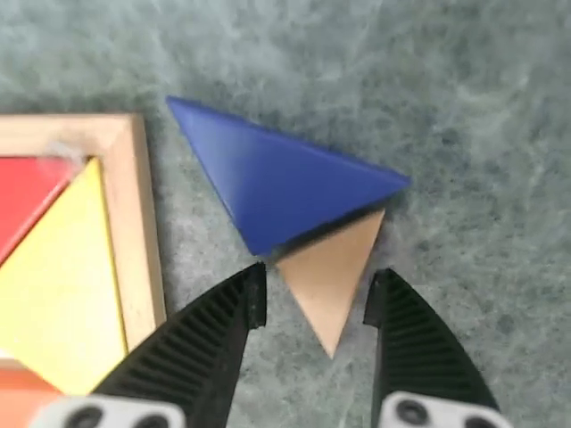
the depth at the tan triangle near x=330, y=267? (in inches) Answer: 5 inches or so.
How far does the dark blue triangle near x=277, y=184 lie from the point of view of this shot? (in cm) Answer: That's 11 centimetres.
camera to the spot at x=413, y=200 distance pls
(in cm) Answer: About 12 centimetres from the camera.
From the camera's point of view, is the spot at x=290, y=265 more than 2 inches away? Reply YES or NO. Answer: YES
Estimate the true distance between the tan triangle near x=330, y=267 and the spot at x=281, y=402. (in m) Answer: Straight line: 0.06 metres.
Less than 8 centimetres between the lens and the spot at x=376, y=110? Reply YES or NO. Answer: NO
